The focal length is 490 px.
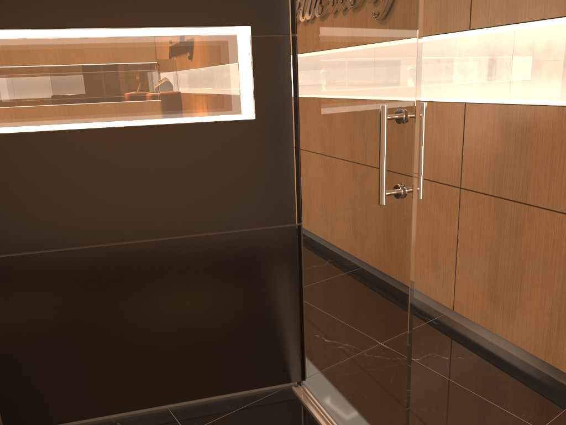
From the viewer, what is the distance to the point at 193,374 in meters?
2.48

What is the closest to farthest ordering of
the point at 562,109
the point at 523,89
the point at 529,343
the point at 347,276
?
1. the point at 347,276
2. the point at 562,109
3. the point at 523,89
4. the point at 529,343

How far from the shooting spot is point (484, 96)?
277 centimetres

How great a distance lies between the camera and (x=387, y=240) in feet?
5.62

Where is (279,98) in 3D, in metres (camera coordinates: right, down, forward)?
(-0.01, -0.52, 2.24)

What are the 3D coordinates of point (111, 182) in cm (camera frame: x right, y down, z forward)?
(-75, -13, 215)

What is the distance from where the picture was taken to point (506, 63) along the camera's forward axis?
2.60 m

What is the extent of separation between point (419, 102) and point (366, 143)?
302mm

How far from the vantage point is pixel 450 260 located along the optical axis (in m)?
3.20

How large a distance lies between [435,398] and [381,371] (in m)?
0.86

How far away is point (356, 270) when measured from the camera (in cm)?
193

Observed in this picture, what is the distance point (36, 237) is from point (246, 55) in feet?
3.99

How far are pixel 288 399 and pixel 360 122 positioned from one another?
61.4 inches

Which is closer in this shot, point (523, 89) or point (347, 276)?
point (347, 276)

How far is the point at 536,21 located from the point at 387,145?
1382 millimetres

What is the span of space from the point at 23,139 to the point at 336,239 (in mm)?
1361

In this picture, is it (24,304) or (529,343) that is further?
(529,343)

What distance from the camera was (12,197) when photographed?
6.80ft

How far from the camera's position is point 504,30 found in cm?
258

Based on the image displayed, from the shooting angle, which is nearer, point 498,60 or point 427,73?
point 498,60

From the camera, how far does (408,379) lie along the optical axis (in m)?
1.73

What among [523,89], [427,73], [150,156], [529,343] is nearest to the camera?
[150,156]

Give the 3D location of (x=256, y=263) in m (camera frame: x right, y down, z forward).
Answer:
(-0.13, 0.25, 2.41)
